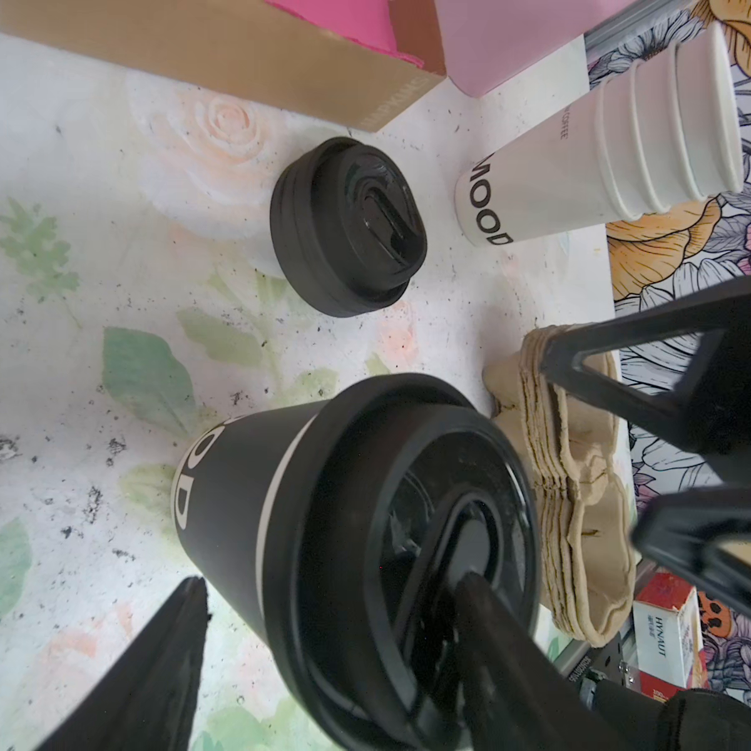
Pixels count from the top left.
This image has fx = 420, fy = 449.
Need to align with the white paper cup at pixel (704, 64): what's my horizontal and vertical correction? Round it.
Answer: right 19 cm; up 12 cm
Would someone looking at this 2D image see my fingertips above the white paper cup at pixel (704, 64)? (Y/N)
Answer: N
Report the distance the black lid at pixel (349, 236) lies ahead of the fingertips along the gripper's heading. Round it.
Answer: 15 cm
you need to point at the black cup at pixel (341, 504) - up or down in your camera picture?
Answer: up
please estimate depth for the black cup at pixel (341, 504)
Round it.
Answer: 9 cm
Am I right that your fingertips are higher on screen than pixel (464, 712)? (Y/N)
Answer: Y
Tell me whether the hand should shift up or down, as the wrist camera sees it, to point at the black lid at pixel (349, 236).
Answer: up
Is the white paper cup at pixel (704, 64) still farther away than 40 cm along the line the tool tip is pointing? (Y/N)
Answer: N
